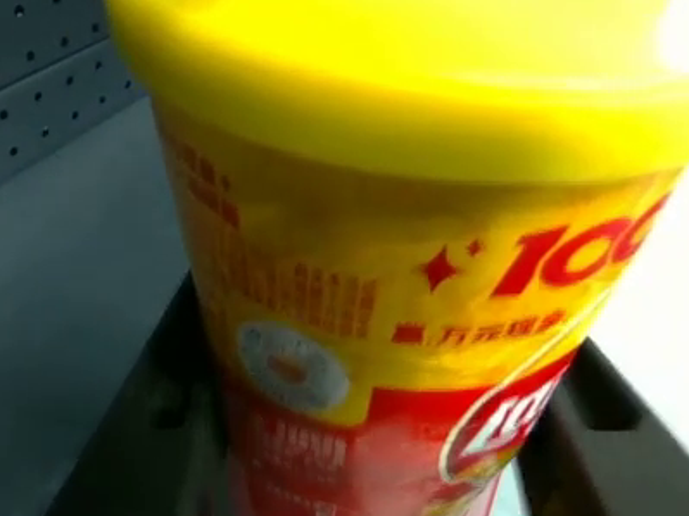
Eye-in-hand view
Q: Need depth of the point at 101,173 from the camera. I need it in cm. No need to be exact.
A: 35 cm or so.
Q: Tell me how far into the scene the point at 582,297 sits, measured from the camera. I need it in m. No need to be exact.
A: I'd say 0.06 m.
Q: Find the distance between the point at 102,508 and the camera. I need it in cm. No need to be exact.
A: That's 7 cm.
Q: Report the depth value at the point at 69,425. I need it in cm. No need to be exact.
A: Roughly 23 cm.
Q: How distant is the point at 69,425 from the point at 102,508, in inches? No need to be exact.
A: 8 in or so.
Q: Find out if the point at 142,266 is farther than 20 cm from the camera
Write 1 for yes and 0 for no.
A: 1
